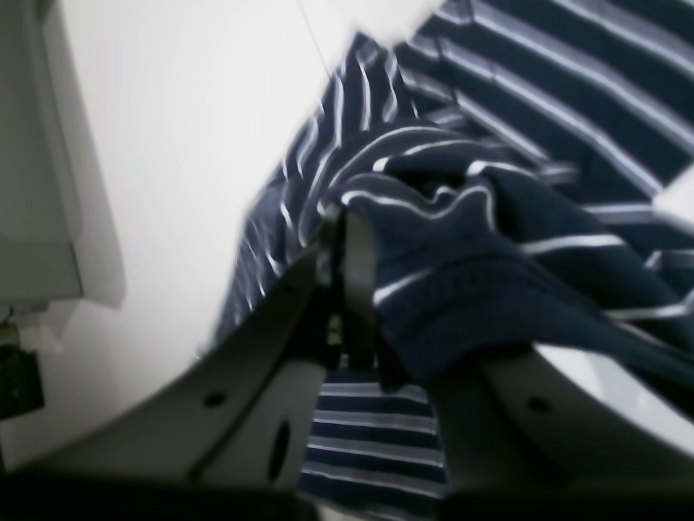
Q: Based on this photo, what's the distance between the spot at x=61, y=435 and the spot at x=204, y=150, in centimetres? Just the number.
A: 69.4
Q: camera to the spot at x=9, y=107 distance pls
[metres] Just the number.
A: 0.744
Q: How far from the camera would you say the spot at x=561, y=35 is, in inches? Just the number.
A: 8.7
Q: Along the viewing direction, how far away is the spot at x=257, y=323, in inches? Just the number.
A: 3.1
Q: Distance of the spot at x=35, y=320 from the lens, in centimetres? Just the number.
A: 88.2
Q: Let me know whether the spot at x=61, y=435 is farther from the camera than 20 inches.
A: Yes
